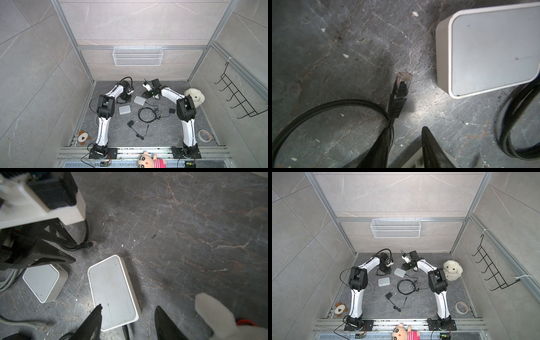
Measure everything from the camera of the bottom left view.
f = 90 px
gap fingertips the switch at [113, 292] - 6.6 cm
